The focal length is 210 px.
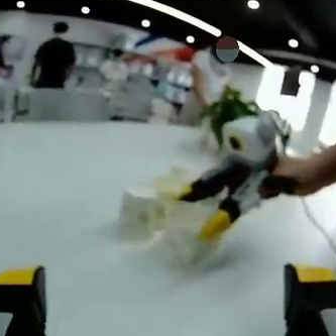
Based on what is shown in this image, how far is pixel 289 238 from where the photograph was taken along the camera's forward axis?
17.38 inches

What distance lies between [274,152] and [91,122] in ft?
3.408

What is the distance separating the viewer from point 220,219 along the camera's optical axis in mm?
268

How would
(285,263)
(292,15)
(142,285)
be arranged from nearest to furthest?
(142,285) < (285,263) < (292,15)

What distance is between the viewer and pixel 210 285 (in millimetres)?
286

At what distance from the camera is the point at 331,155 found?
0.262 m

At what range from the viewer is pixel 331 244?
1.434 feet

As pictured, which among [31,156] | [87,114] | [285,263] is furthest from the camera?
[87,114]

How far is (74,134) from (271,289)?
0.883 meters

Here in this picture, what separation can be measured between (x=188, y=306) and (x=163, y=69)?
216.74 inches

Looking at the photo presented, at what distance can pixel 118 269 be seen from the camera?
28.4 cm

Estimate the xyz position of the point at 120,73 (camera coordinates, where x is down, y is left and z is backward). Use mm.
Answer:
(-2265, 1105, -4679)

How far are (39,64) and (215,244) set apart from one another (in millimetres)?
2539

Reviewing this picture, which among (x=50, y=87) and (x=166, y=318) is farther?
(x=50, y=87)

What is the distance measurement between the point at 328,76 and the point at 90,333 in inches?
219.87

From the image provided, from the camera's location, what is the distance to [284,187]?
280 mm

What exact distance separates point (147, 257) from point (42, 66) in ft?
8.138

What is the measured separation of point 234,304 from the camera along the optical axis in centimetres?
25.6

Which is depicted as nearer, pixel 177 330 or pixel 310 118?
pixel 177 330

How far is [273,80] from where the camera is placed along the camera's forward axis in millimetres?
4646

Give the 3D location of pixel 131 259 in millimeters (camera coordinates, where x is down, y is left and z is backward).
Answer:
(142, 56, -309)

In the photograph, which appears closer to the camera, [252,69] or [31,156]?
[31,156]

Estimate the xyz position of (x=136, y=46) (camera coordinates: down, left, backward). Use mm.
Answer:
(-2974, 736, -4636)
